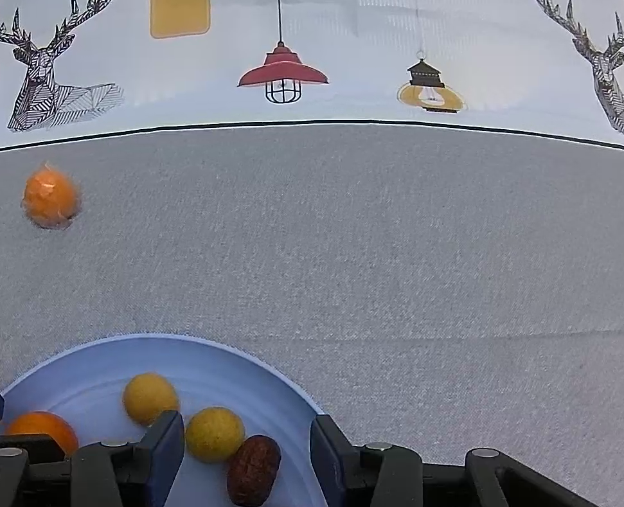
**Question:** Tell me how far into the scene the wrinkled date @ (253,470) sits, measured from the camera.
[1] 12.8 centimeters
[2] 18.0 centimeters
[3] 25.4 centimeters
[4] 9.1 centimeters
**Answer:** [2]

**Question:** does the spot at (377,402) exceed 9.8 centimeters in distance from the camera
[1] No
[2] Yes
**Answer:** [2]

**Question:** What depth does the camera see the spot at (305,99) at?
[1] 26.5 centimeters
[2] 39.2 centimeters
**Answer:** [2]

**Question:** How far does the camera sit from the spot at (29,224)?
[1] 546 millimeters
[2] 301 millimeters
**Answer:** [2]

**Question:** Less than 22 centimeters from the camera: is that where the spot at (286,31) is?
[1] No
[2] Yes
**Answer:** [1]

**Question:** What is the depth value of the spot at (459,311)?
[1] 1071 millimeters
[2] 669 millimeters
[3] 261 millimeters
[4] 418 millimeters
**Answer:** [3]

